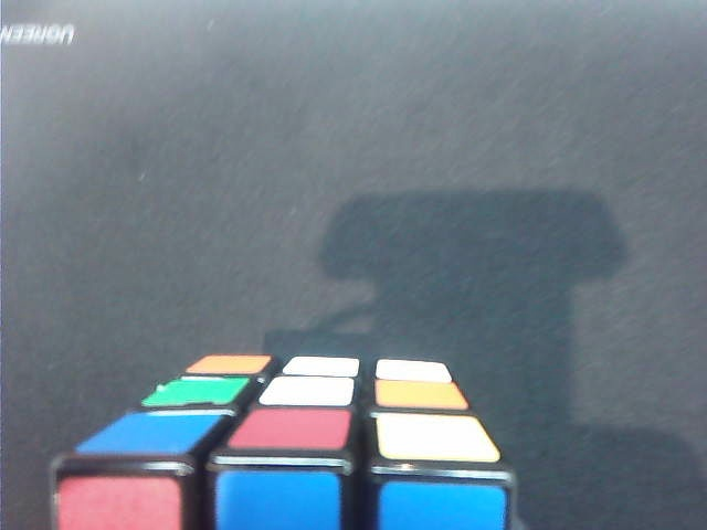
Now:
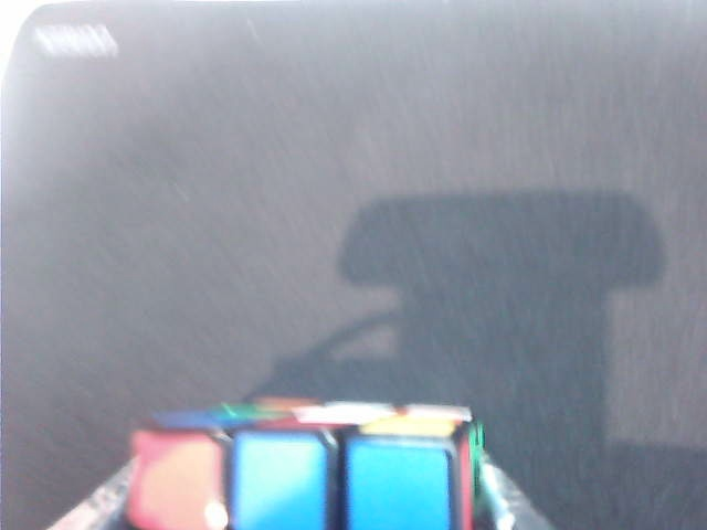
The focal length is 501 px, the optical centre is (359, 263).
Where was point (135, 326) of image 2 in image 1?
[98, 303]
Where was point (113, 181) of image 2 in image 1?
[73, 164]
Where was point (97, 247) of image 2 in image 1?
[59, 228]
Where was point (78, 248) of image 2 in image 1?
[40, 230]
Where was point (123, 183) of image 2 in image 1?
[83, 166]
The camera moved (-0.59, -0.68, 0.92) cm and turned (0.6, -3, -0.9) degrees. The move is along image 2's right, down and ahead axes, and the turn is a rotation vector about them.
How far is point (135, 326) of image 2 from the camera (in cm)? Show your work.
Same point in image 1: (98, 303)
Lens distortion: small
Corrected for the turn = (98, 303) rotated by (-0.6, 3, 0.9) degrees = (130, 303)
Disparity in y = 303 - 326 = -23 px
Pixels from centre = 303 - 263 = 40 px
Depth = (focal length * move down - pixels from centre * move ahead) / disparity = (501 * (-0.68) - 40 * 0.92) / (-23) = (-340.68 - 36.8) / (-23) = -377.48 / (-23) = 16.4 cm
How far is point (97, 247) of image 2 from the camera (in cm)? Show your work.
Same point in image 1: (59, 228)
Lens distortion: small
Corrected for the turn = (59, 228) rotated by (-0.6, 3, 0.9) degrees = (94, 230)
Disparity in y = 230 - 247 = -17 px
Pixels from centre = 230 - 263 = -33 px
Depth = (focal length * move down - pixels from centre * move ahead) / disparity = (501 * (-0.68) - (-33) * 0.92) / (-17) = (-340.68 - (-30.36)) / (-17) = -310.32 / (-17) = 18.3 cm
